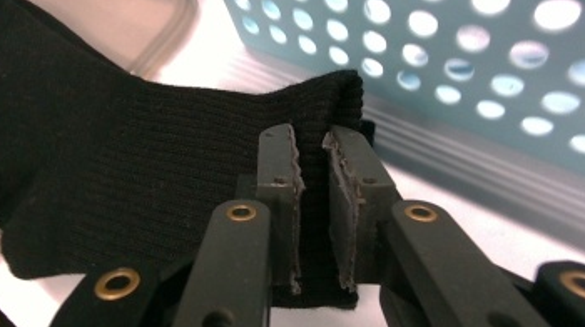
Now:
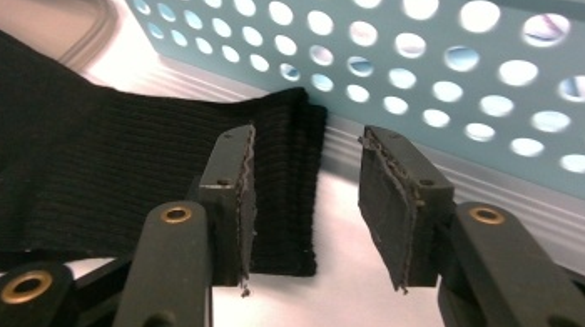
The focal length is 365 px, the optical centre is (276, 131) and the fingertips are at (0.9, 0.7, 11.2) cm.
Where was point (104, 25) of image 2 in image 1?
[186, 12]
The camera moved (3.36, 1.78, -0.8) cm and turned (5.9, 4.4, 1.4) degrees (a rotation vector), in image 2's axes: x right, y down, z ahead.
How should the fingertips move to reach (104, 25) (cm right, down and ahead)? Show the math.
In image 1: (186, 12)
Lens distortion: small
Without the rotation = (186, 12) rotated by (-5.9, -4.4, -1.4) degrees = (156, 53)
Disparity in x = 156 - 104 = 52 px
Pixels from centre = 156 - 276 = -120 px
Depth = (focal length · move right - pixels from centre · move ahead) / disparity = (365 · 3.36 - (-120) · (-0.8)) / 52 = (1226.4 - 96) / 52 = 1130.4 / 52 = 21.7 cm
Right of the camera = (x - centre x) · depth / focal length = (104 - 276) · 21.7 / 365 = -10.2 cm
Down from the camera = (y - centre y) · depth / focal length = (25 - 131) · 21.7 / 365 = -6.3 cm
From the fingertips = (right, down, depth) - fingertips = (-10.2, -6.3, 21.7) - (0.9, 0.7, 11.2) = (-11.1, -7.0, 10.5) cm
Between the fingers? no
